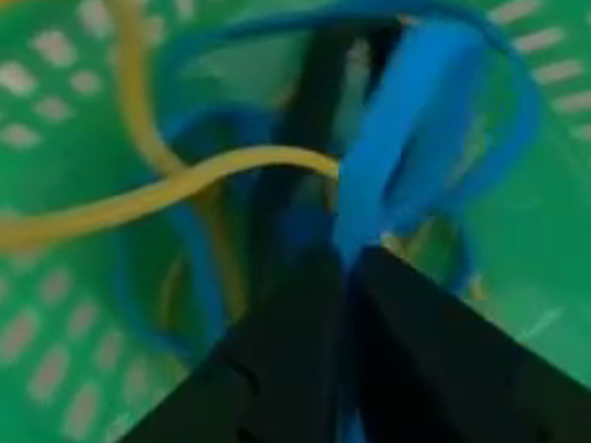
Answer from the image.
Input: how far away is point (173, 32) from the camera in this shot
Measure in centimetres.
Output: Point (173, 32) sits 14.3 cm from the camera.
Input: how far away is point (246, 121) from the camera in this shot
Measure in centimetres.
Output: Relative to the camera, point (246, 121) sits at a depth of 15.2 cm.
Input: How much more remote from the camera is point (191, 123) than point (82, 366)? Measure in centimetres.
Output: Point (191, 123) sits deeper in the scene than point (82, 366), by 2.2 cm.
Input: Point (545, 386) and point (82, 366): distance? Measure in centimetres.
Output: The vector from point (545, 386) to point (82, 366) has a length of 7.8 cm.
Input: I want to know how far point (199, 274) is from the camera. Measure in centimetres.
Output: The distance from the camera to point (199, 274) is 14.6 cm.
